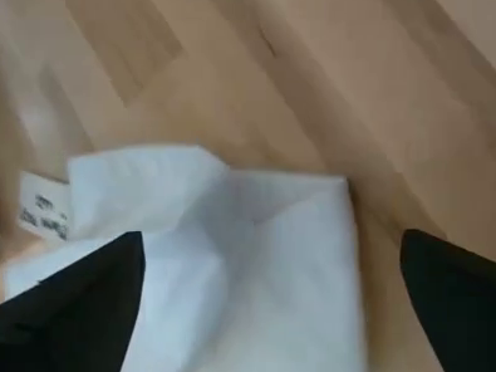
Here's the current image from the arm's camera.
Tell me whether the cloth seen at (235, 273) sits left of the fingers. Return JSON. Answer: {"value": true}
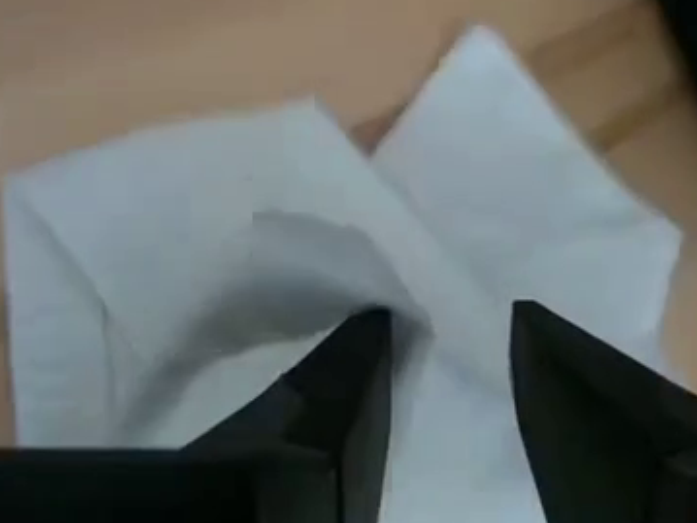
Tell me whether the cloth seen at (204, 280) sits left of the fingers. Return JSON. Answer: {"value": true}
